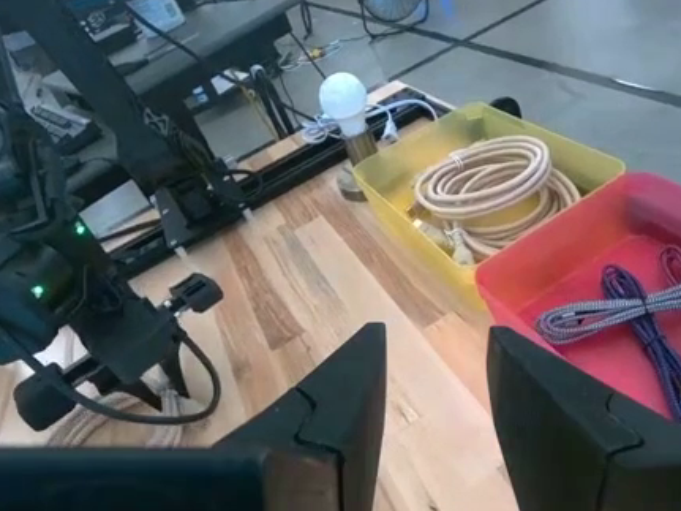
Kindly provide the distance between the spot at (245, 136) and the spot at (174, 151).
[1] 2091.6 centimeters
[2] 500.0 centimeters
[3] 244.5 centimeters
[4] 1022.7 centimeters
3
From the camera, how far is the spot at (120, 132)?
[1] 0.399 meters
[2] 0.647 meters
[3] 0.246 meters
2
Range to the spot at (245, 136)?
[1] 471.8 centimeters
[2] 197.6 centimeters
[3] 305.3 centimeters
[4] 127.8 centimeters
3
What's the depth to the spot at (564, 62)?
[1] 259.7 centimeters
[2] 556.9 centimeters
1
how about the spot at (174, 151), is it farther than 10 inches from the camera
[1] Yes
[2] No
1
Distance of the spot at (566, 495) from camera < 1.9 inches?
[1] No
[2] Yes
1
